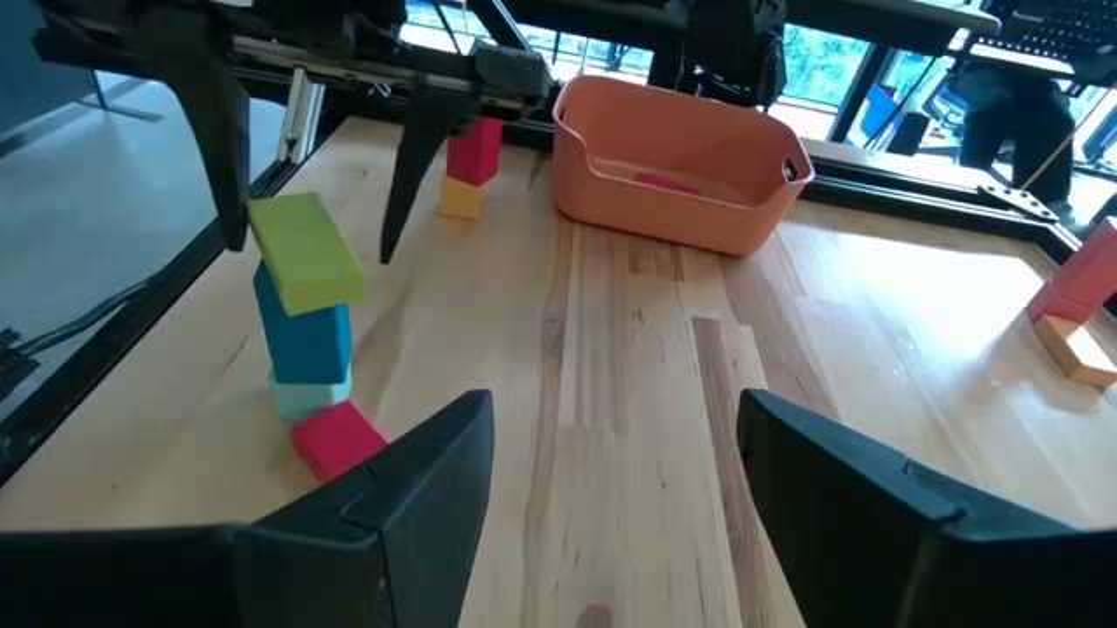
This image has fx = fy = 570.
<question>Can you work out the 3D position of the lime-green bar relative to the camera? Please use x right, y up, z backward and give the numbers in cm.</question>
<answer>[-9.6, 2.0, -21.1]</answer>
